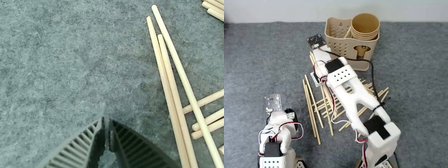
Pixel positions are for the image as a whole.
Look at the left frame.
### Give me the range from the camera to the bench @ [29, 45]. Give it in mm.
184 mm

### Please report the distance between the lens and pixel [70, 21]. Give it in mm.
196 mm

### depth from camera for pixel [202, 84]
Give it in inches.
7 in

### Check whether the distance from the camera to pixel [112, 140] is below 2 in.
no

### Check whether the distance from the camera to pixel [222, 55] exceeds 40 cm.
no

